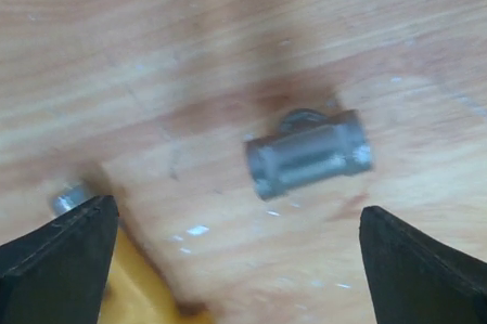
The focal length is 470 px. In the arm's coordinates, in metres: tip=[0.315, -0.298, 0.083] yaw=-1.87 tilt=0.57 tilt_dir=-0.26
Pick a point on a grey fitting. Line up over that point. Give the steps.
Grey fitting: at (318, 148)
Going straight down, the gripper lands at: (243, 152)
Offset right in the image ≈ 0.030 m
Offset up in the image ≈ 0.012 m
Image right, in the arm's axes = (cos(yaw), sin(yaw)) = (cos(-1.87), sin(-1.87)) = (-0.295, -0.956)
Image up, in the arm's axes = (-sin(yaw), cos(yaw)) = (0.956, -0.295)
Move = offset right × image right + offset up × image up = 0.030 × (-0.295, -0.956) + 0.012 × (0.956, -0.295) = (0.003, -0.032) m
New position = tip + move = (0.315, -0.298) + (0.003, -0.032) = (0.318, -0.330) m
Length of the move = √(0.003² + (-0.032)²) = 0.032 m
Already lined up (within 0.02 m)? 0.032 ≥ 0.02, so no
